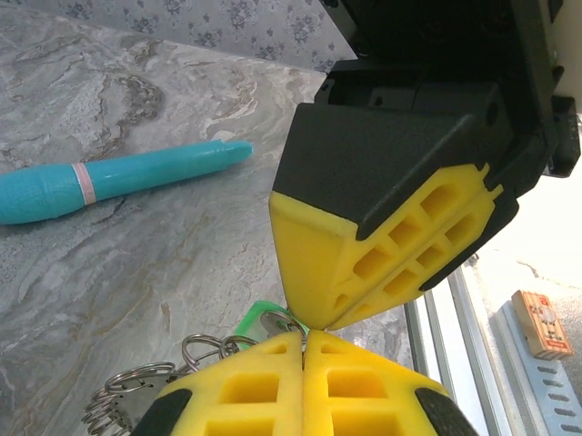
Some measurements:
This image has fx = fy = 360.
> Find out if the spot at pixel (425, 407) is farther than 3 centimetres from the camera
yes
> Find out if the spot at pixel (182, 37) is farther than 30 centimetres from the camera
yes
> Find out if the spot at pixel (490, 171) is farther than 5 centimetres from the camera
yes
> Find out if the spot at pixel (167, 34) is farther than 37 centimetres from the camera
yes
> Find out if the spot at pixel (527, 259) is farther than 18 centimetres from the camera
yes
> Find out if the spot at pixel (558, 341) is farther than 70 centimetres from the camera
no
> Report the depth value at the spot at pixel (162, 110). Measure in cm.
44.5 centimetres
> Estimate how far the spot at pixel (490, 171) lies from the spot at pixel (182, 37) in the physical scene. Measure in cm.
70.3 centimetres
